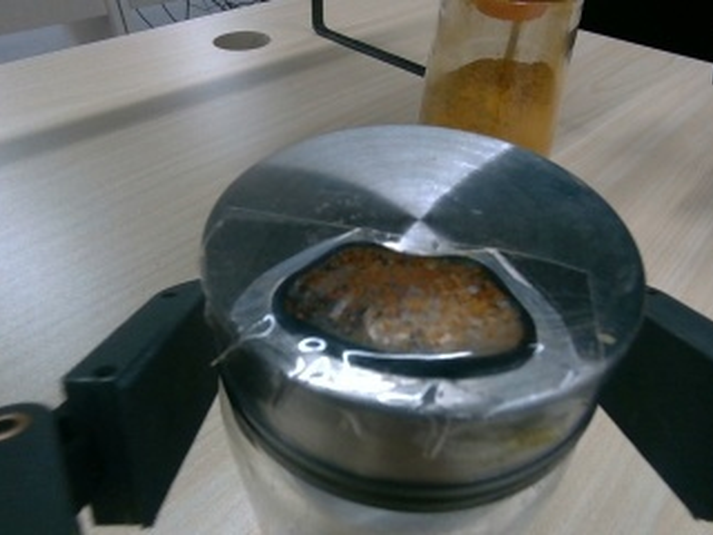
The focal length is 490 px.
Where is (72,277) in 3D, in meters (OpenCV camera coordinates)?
(-0.151, 0.005, 0.257)

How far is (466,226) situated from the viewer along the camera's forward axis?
0.080 m

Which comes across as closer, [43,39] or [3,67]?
[3,67]

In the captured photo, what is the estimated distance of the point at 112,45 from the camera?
496mm

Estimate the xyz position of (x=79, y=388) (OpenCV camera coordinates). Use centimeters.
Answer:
(-3.7, 1.6, 6.5)

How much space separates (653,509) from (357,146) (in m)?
0.178

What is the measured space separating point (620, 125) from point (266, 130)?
28.6cm

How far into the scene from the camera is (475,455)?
6.0cm

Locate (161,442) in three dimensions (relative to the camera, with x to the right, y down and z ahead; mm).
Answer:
(-30, 27, 75)

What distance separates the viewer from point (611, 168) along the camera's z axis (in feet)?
1.127

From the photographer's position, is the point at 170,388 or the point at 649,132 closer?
the point at 170,388

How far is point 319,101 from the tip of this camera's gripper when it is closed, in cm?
33.7

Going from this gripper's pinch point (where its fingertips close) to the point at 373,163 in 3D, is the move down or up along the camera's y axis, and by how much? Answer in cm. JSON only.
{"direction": "up", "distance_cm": 2.7}

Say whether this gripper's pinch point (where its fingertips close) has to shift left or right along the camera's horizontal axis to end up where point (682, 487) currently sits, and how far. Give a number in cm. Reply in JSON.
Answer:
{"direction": "right", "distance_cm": 4.1}

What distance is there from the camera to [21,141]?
0.357 meters

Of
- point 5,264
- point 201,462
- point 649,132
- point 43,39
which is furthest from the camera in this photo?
point 43,39

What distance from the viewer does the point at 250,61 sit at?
0.474 meters

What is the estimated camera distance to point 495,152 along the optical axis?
97 mm

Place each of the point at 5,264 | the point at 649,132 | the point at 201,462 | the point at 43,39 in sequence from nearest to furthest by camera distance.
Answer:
the point at 201,462, the point at 5,264, the point at 649,132, the point at 43,39

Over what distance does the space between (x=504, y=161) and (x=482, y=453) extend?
0.057m

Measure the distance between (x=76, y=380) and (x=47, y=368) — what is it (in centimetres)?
18.3

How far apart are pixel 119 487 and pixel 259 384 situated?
27mm

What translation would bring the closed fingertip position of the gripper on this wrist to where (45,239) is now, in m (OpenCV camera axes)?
(-0.189, -0.024, 0.165)

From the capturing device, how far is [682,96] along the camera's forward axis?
0.432m

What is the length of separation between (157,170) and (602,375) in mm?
328

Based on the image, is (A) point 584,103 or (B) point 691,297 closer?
(B) point 691,297

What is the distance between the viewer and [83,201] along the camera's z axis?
30.5cm
